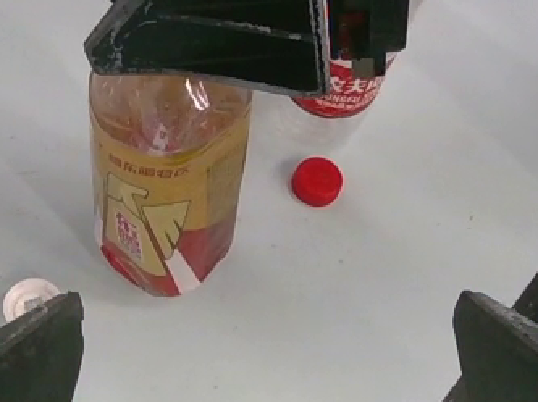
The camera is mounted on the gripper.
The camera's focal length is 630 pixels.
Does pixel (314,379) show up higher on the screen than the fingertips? No
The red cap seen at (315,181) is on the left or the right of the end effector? Right
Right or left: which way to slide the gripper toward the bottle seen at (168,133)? Left
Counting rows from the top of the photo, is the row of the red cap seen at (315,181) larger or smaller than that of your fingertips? Smaller
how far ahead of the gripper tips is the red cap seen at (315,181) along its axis 7.9 in
